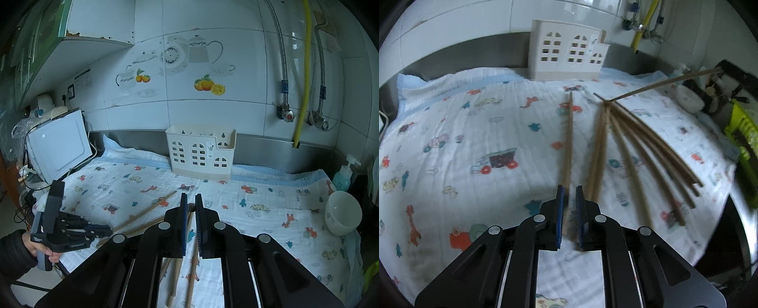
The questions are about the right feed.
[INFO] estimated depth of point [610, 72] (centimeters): 43
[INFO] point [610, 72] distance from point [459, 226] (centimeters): 54
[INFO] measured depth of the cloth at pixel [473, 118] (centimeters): 18
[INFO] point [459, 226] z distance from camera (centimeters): 9
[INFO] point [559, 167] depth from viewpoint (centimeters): 15
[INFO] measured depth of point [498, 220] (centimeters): 11
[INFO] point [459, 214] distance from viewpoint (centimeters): 10
